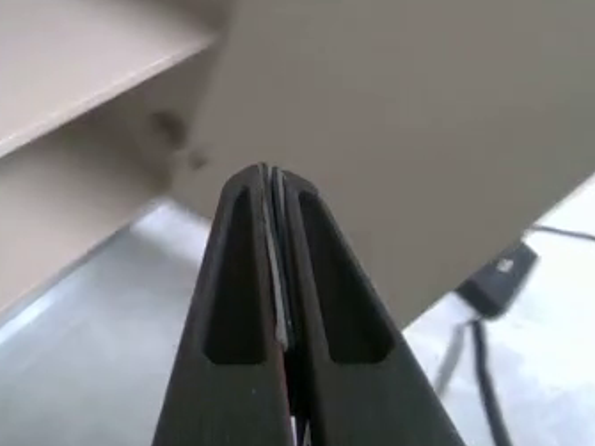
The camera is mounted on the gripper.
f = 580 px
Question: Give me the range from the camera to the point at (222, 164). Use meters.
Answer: 0.783 meters

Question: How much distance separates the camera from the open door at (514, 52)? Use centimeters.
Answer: 53.1 centimeters

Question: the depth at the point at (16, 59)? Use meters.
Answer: 0.499 meters

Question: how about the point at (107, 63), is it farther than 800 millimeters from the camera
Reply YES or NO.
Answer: NO

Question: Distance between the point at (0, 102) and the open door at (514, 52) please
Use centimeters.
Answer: 44.7 centimeters

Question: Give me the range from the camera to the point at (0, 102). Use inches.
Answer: 18.2 inches

